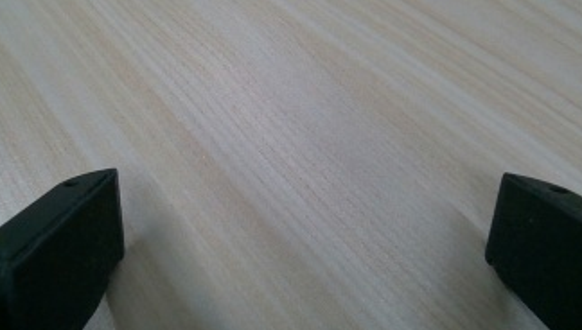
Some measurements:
Query: what depth is point column 63, row 176 at
Result: 10.3 cm
Query: Does point column 557, row 246 or point column 372, row 273 sit farther from the camera?
Result: point column 372, row 273
Query: Does point column 133, row 70 or point column 135, row 235 sit farther from the camera?
Result: point column 133, row 70
Query: distance from camera to point column 444, row 214?
Result: 10.4 cm
Query: Depth reading at point column 397, row 124?
Result: 11.6 cm
Query: What is the direct line distance between point column 557, row 246 and point column 397, row 124?
Result: 5.4 cm
